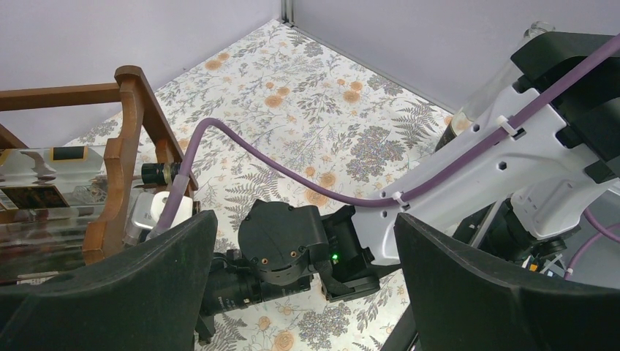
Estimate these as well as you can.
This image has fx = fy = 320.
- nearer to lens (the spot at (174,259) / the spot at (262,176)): the spot at (174,259)
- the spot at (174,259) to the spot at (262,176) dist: 516 millimetres
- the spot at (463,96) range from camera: 756 millimetres
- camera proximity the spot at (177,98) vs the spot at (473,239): the spot at (473,239)
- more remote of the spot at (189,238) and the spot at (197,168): the spot at (197,168)
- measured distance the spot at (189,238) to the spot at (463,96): 794 millimetres
